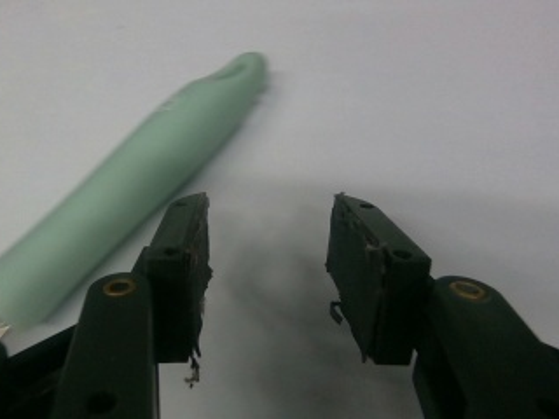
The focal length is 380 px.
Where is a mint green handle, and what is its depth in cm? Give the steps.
Location: (25, 283)
Edge pixels: (105, 163), (152, 212)
Size in pixels = √((152 − 105)² + (212 − 163)²) = 68 px
Actual size ≈ 2.4 cm
Distance from the camera = focal length × actual size ÷ size in pixels = 380 × 2.4 ÷ 68 = 13.4 cm
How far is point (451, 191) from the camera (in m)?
0.123
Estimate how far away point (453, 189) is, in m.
0.124
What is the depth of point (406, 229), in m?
0.120
